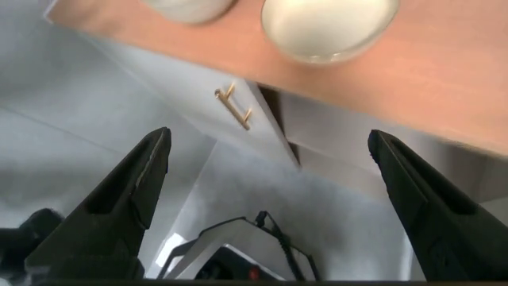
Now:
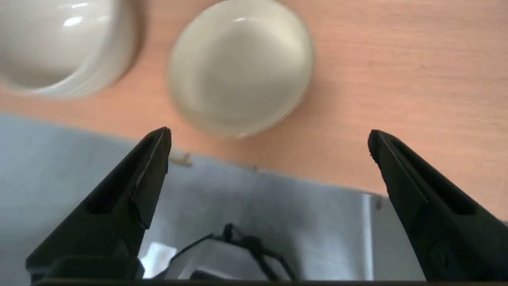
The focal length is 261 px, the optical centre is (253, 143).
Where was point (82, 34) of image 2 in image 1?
out of view
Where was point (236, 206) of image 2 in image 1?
[272, 202]
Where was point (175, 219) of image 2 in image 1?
[212, 201]
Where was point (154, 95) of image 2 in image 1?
[245, 33]
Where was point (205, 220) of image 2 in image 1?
[240, 209]
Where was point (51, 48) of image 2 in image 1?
out of view
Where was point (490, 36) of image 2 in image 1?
out of view
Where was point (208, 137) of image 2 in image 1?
[285, 67]
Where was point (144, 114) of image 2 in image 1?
[233, 46]
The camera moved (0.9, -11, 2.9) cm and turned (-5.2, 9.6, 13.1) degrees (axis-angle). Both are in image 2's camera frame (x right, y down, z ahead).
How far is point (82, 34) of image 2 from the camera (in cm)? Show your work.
In image 1: out of view, so can't triangulate
Depth ≈ 29.4 cm
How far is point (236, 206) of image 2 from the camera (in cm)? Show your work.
In image 1: (272, 202)
Lens distortion: small
With the camera's turn undone = (272, 202) rotated by (5.2, -9.6, -13.1) degrees = (239, 177)
Disparity in y = 177 − 206 = -29 px
Pixels from centre = 177 − 143 = 34 px
Depth = (focal length × move down − pixels from centre × move ahead) ÷ disparity = (261 × (-11) − 34 × 2.9) ÷ (-29) = (-2871 − 98.6) ÷ (-29) = -2969.6 ÷ (-29) = 102.4 cm
